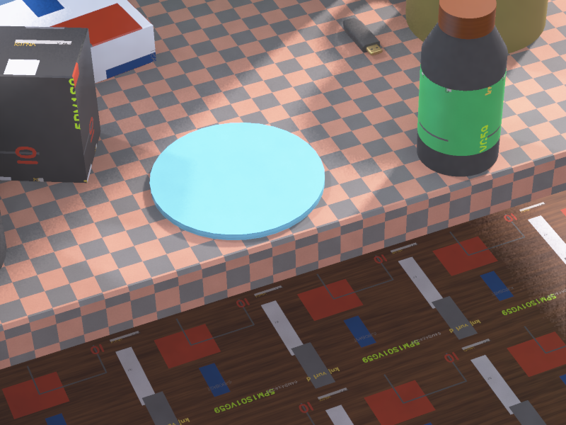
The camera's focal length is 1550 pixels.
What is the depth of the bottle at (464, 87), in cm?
82.1
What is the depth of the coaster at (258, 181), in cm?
85.5
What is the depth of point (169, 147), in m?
0.881
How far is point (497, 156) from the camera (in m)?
0.874
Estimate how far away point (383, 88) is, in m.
0.926
